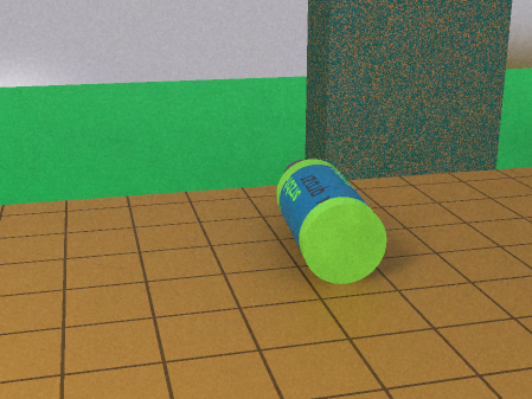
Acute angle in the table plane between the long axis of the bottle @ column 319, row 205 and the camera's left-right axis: 82 deg
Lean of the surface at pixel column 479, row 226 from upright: 90 deg
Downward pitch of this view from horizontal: 19 deg
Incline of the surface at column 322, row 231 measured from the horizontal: 90 deg
